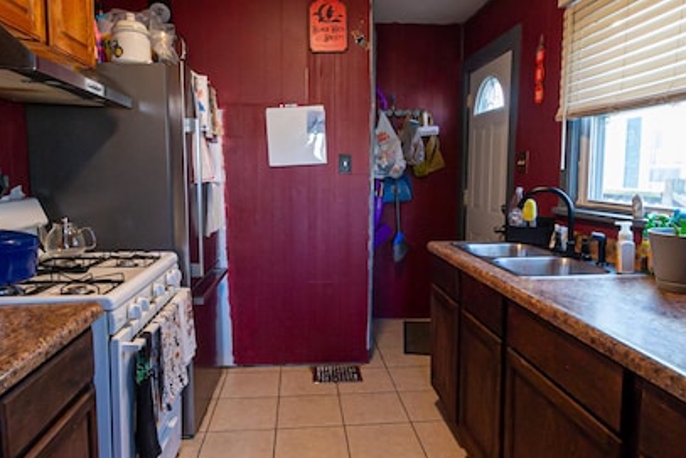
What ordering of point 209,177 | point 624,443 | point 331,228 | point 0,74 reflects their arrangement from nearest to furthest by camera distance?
point 624,443, point 0,74, point 209,177, point 331,228

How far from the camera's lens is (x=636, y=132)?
1921 mm

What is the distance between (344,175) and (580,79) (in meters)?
1.34

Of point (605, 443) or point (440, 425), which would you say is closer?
point (605, 443)

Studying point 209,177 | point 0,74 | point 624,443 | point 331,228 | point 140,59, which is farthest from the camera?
point 331,228

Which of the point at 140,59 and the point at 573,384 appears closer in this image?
the point at 573,384

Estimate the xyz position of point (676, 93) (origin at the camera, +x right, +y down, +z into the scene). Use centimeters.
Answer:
(114, -47, 154)

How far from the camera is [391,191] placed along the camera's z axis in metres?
3.45

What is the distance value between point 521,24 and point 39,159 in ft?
8.54

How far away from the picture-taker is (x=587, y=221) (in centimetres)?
207

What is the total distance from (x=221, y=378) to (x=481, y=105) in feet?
8.31

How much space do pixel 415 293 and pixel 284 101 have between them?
1.91m

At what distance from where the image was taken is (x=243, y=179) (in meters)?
2.75

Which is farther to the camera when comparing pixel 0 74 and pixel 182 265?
pixel 182 265

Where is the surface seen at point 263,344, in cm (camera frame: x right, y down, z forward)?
(-50, 72, 287)

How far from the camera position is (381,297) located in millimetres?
3712

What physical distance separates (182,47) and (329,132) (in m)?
0.94

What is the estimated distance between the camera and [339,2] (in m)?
2.62

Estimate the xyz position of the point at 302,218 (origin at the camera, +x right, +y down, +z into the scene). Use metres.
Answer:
(-0.25, -0.07, 2.79)

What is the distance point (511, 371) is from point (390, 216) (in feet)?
7.22

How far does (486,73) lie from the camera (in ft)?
10.1

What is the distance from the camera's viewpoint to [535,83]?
8.10 ft

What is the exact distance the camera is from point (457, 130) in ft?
11.8
